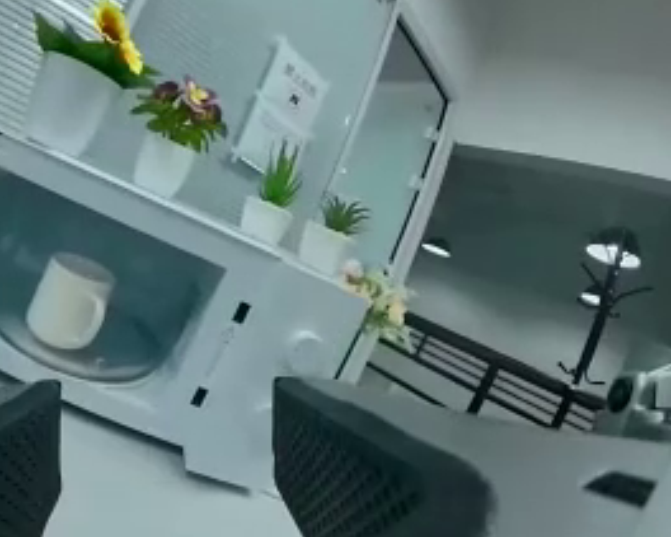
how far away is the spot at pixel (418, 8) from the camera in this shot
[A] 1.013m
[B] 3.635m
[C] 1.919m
C
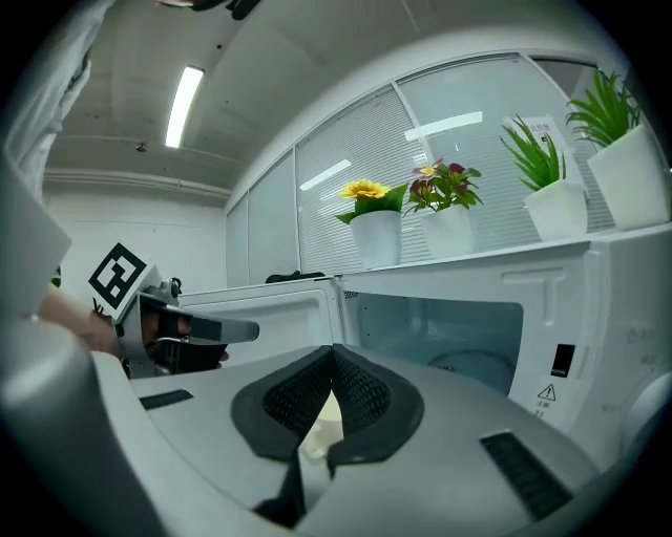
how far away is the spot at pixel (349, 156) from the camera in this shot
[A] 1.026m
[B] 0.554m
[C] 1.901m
A
